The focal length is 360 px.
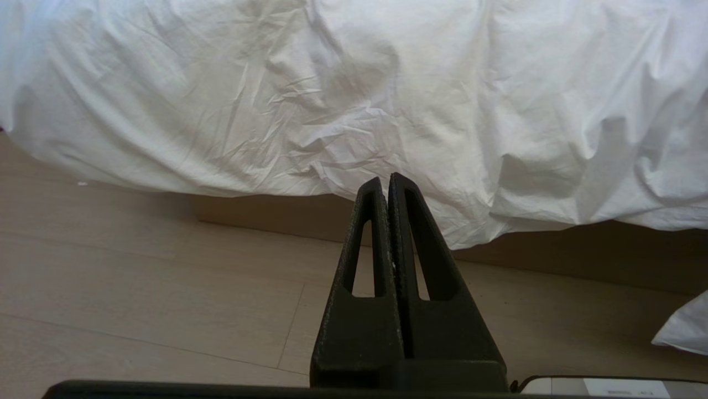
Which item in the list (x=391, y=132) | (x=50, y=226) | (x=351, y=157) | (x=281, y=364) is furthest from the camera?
(x=50, y=226)

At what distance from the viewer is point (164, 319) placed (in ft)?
2.584

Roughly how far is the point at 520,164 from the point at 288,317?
570 mm

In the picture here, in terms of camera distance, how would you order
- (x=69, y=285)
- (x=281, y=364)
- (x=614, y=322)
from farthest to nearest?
(x=69, y=285) > (x=614, y=322) > (x=281, y=364)

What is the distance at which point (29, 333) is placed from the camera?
77.1 cm

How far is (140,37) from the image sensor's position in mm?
505

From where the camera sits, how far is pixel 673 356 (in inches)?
28.57

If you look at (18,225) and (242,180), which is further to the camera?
(18,225)

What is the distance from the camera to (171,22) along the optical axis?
1.600 ft

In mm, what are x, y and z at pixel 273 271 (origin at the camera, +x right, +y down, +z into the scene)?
(-188, 157, 866)

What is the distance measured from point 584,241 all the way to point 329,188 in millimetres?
572

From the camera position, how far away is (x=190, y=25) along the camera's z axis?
48.3 centimetres

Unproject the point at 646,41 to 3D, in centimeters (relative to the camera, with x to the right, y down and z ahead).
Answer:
(33.6, -18.7, 40.8)

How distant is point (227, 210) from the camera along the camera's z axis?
3.010 feet

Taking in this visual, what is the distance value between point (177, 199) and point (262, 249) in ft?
1.051

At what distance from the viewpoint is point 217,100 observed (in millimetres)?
525

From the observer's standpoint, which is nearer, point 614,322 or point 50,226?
point 614,322

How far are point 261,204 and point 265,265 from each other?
0.146 m

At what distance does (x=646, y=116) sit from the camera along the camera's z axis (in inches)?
16.08

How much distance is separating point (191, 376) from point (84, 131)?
0.484 metres

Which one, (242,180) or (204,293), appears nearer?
(242,180)

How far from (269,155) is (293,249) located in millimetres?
381

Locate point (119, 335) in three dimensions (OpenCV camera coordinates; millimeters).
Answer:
(-492, 274, 765)
